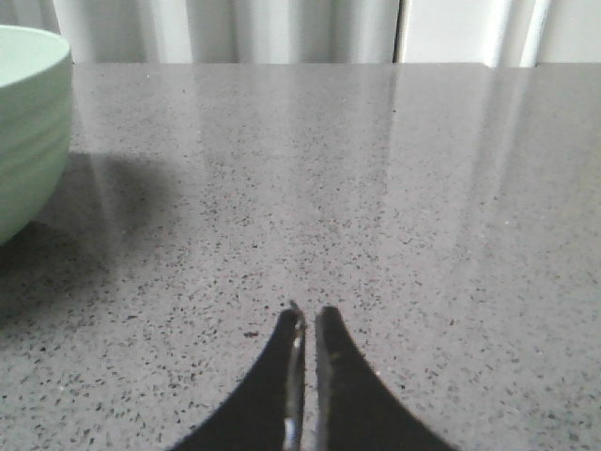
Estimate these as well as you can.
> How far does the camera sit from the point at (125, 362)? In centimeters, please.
18.3
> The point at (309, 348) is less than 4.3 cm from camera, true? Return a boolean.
false
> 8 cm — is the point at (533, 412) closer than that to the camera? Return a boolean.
false
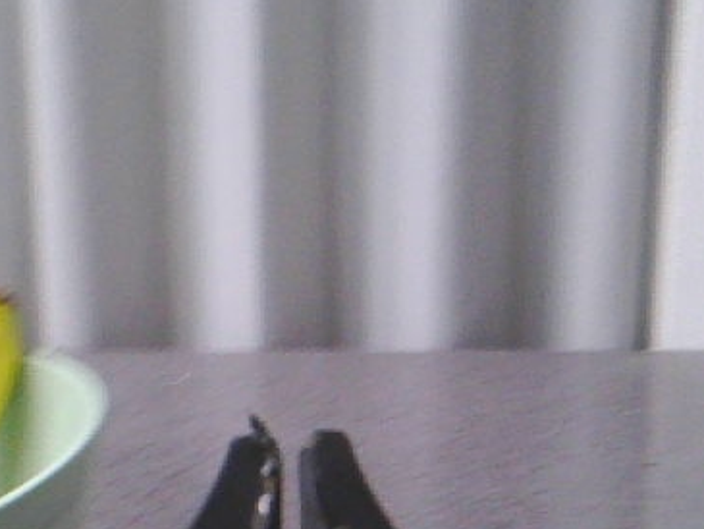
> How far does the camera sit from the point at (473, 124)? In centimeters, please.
65.5
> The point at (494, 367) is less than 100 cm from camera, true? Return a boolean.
true
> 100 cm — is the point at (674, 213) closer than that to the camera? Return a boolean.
true
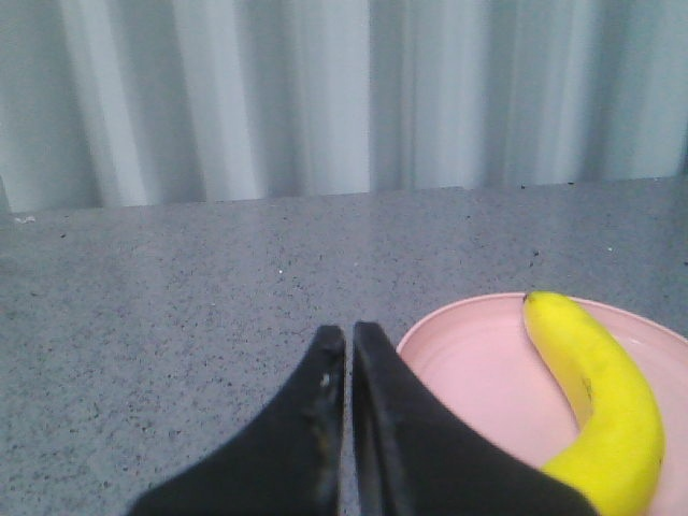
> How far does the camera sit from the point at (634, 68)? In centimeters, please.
65.5
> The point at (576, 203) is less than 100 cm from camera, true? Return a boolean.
true
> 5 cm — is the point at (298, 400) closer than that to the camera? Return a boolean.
false
